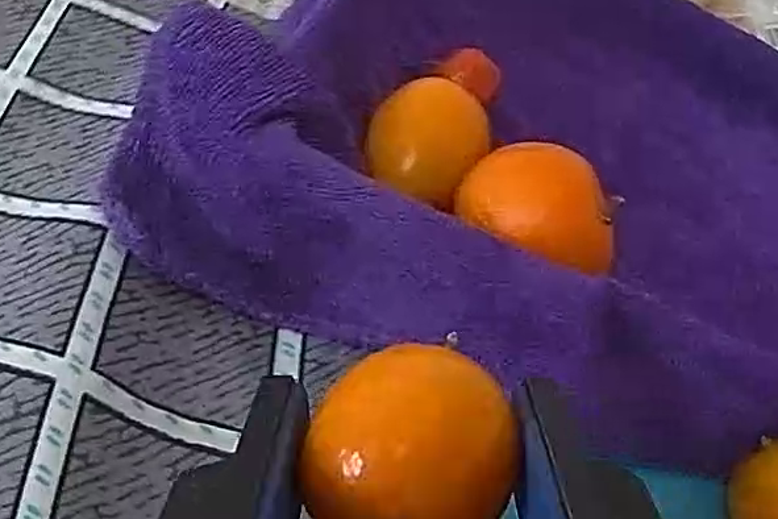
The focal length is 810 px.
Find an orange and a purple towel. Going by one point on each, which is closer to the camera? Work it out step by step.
Orange: at (408, 460), depth ≈ 9.9 cm
Purple towel: at (774, 215), depth ≈ 29.3 cm
Comparison: 9.9 < 29.3
Closer to the camera: orange
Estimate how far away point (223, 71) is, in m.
0.160
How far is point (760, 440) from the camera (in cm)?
17.5
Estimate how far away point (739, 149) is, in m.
0.322
